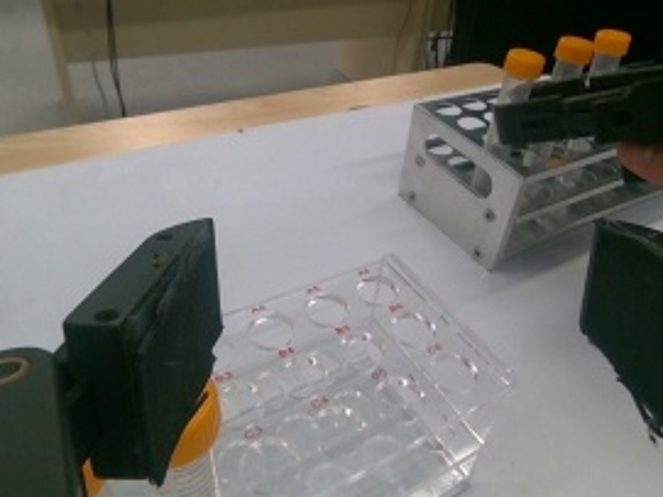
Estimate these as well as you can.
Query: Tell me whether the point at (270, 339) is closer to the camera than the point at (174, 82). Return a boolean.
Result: true
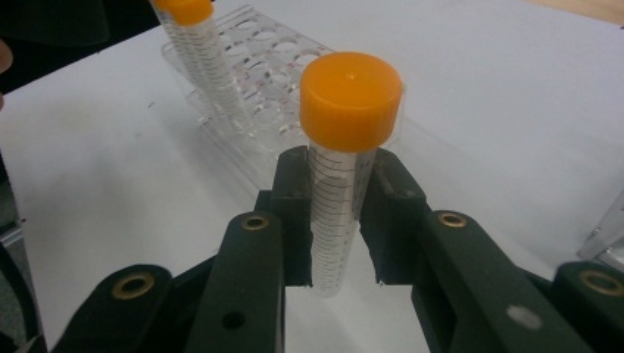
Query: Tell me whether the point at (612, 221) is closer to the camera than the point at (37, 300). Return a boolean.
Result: true
